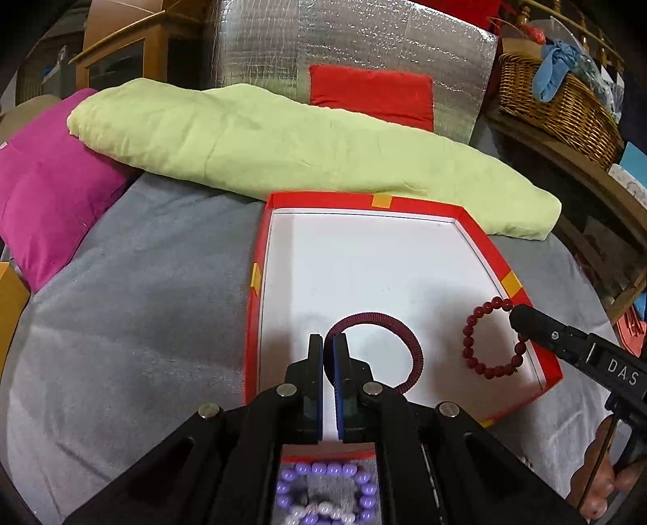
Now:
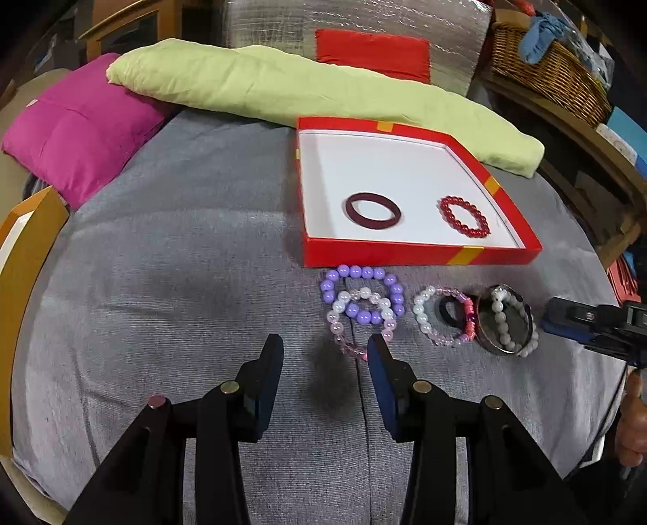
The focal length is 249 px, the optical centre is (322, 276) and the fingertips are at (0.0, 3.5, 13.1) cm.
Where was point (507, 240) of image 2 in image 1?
[526, 372]
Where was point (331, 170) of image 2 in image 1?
[306, 270]
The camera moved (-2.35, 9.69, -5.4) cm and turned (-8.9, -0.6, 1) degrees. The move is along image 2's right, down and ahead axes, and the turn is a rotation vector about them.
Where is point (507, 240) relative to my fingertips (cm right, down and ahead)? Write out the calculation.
In image 1: (526, 372)
Lens distortion: too large to triangulate
Depth ~ 23.7 cm
Right of the camera ~ 22.2 cm
Down from the camera ~ -4.4 cm
Offset = (right, down, depth) - fingertips = (22.2, -4.4, 23.7) - (0.0, 3.5, 13.1) = (22.2, -7.9, 10.6) cm
Would the fingertips close on that exact spot? no
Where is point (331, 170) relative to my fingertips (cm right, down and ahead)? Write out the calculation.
In image 1: (306, 270)
Lens distortion: too large to triangulate
Depth ~ 26.8 cm
Right of the camera ~ 1.0 cm
Down from the camera ~ -12.3 cm
Offset = (right, down, depth) - fingertips = (1.0, -12.3, 26.8) - (0.0, 3.5, 13.1) = (1.0, -15.8, 13.7) cm
Would the fingertips close on that exact spot? no
